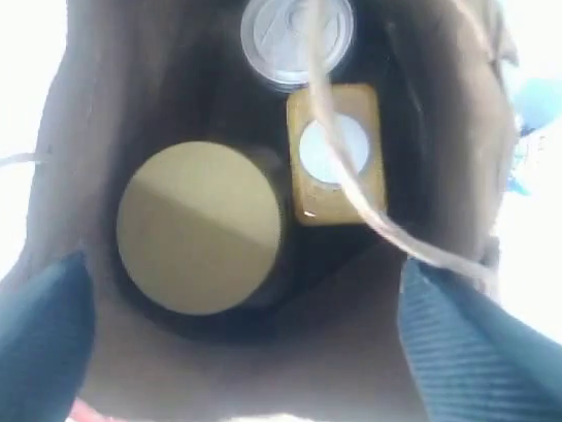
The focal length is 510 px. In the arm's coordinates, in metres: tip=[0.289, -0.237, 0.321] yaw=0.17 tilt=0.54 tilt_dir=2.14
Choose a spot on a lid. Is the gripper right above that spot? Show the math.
Lid: pixel (199, 221)
Where the gripper would land: (322, 246)
Error right in the picture ≈ -0.057 m
Error up in the picture ≈ 0.017 m
Picture right, in the arm's axes = (cos(yaw), sin(yaw)) = (cos(0.17), sin(0.17)) = (0.986, 0.169)
Picture up, in the arm's axes = (-sin(yaw), cos(yaw)) = (-0.169, 0.986)
Move = error right · picture right + error up · picture up = -0.057 · (0.986, 0.169) + 0.017 · (-0.169, 0.986) = (-0.059, 0.007) m
Target = tip + move = (0.289, -0.237) + (-0.059, 0.007) = (0.230, -0.230) m
Length of the move = √((-0.059)² + 0.007²) = 0.059 m
Lined up (within 0.02 m)? 0.059 ≥ 0.02, so no
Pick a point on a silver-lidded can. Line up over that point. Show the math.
Silver-lidded can: pixel (273, 30)
Where the gripper would land: (322, 246)
Error right in the picture ≈ -0.021 m
Error up in the picture ≈ 0.131 m
Picture right, in the arm's axes = (cos(yaw), sin(yaw)) = (cos(0.17), sin(0.17)) = (0.986, 0.169)
Picture up, in the arm's axes = (-sin(yaw), cos(yaw)) = (-0.169, 0.986)
Move = error right · picture right + error up · picture up = -0.021 · (0.986, 0.169) + 0.131 · (-0.169, 0.986) = (-0.043, 0.126) m
Target = tip + move = (0.289, -0.237) + (-0.043, 0.126) = (0.246, -0.111) m
Length of the move = √((-0.043)² + 0.126²) = 0.133 m
Already lined up (within 0.02 m)? 0.133 ≥ 0.02, so no
